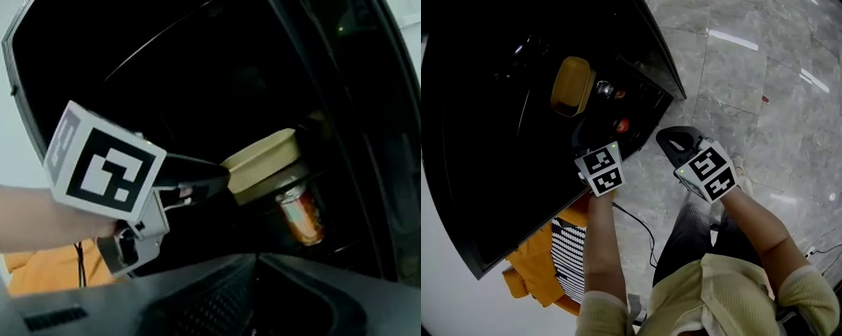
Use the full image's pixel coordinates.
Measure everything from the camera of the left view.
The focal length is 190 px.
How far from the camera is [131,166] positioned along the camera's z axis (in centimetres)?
15.4

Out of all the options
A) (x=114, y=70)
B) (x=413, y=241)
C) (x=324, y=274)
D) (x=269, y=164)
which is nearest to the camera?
(x=324, y=274)

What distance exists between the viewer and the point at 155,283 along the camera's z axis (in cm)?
7.1

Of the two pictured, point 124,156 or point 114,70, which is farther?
point 114,70

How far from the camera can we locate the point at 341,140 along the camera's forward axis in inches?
5.13

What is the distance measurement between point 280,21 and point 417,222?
7.88 inches

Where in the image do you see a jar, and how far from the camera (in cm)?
[298, 207], 27.5 cm

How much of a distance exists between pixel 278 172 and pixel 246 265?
0.245 m

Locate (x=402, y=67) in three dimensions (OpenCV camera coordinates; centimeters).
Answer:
(10.5, -5.8, 6.5)

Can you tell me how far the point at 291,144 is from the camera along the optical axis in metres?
0.301

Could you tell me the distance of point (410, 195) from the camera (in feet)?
0.307

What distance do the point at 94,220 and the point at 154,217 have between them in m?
0.055

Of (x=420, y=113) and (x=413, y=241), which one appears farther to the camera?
(x=413, y=241)

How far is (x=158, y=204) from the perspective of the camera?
18.2cm

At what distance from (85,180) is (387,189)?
228 mm

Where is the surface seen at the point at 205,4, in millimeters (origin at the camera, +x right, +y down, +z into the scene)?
(-16, -206, 200)

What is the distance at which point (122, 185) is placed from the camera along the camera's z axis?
0.154 meters

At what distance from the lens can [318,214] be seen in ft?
0.912
